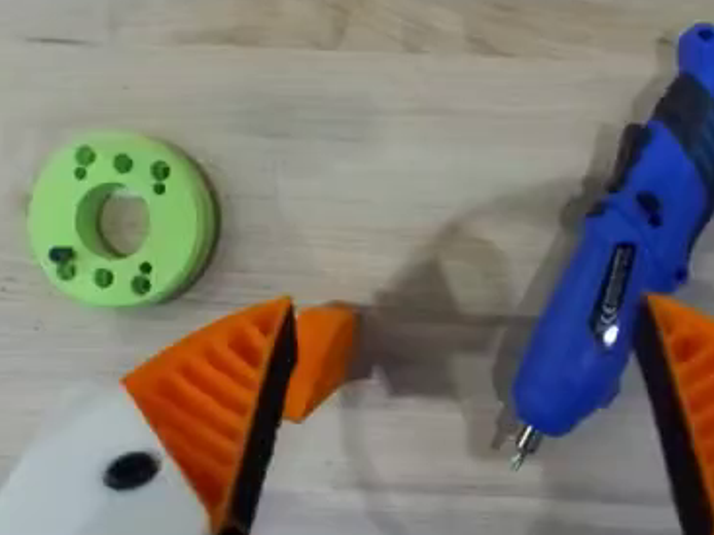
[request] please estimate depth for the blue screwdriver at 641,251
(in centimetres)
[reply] 30.4 centimetres
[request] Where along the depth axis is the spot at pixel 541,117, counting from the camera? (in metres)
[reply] 0.352 metres
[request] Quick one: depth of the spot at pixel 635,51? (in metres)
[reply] 0.344 metres
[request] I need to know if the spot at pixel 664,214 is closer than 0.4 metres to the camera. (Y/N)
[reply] Y
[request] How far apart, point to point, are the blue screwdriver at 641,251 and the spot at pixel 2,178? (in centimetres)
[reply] 32.7 centimetres
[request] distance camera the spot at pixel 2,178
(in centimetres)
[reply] 40.2 centimetres
